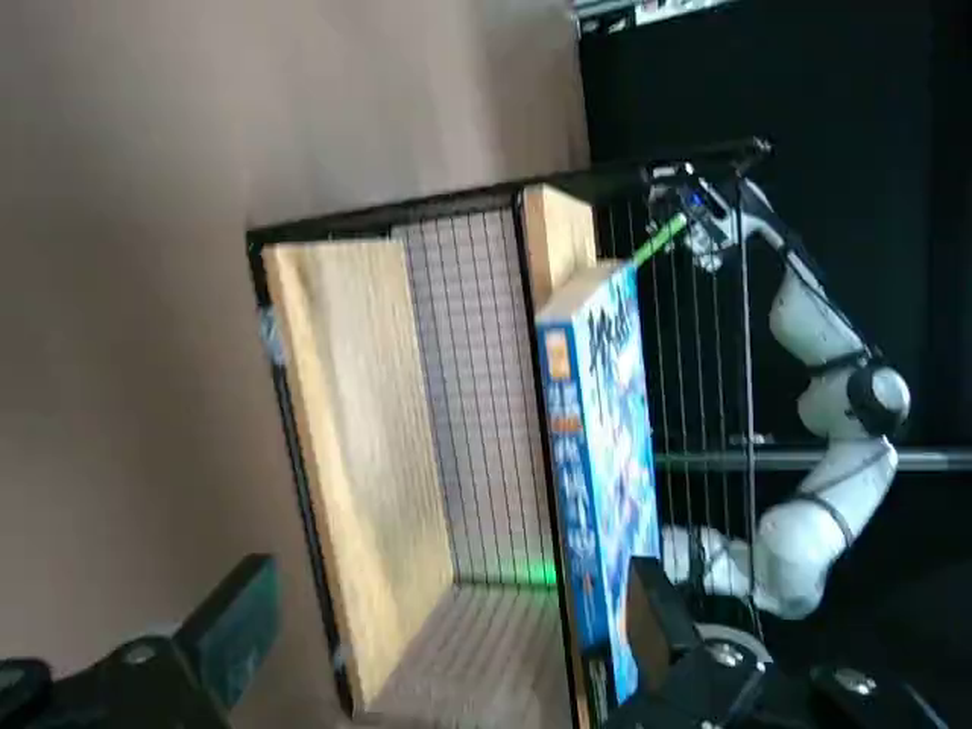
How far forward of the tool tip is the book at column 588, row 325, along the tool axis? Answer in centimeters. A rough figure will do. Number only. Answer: 10
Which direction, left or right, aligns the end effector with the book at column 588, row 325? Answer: right
